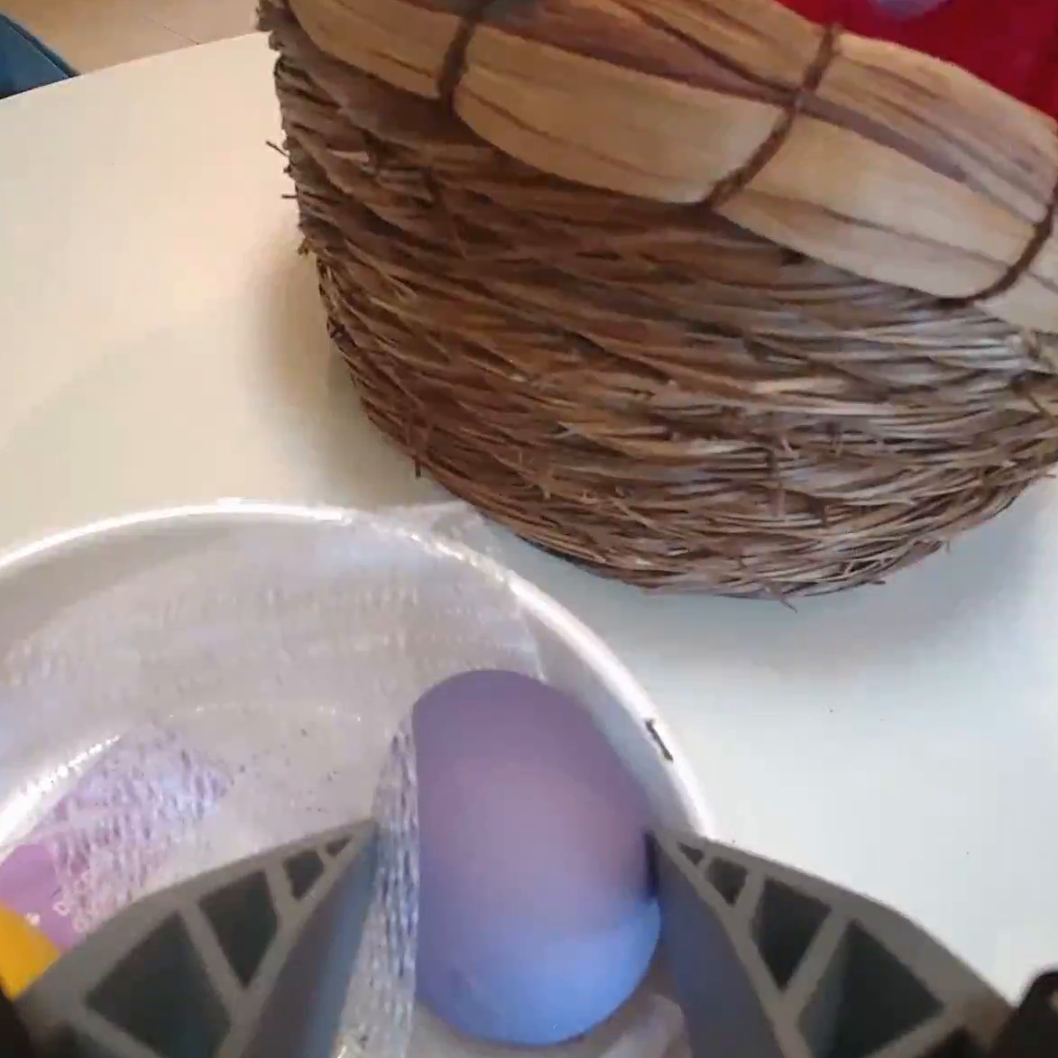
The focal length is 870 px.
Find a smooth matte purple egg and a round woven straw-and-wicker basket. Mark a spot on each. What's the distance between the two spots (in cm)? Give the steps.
Smooth matte purple egg: pixel (523, 863), depth ≈ 12.3 cm
Round woven straw-and-wicker basket: pixel (736, 326), depth ≈ 13.4 cm
Gap in the image plane ≈ 8.6 cm
Depth gap = 13.4 − 12.3 = 1.1 cm
Straight-line distance = √(gap in the image plane² + depth gap²) = √(8.6² + 1.1²) = 8.7 cm
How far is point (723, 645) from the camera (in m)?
0.208
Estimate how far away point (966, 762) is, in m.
0.202
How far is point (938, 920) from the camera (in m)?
0.179
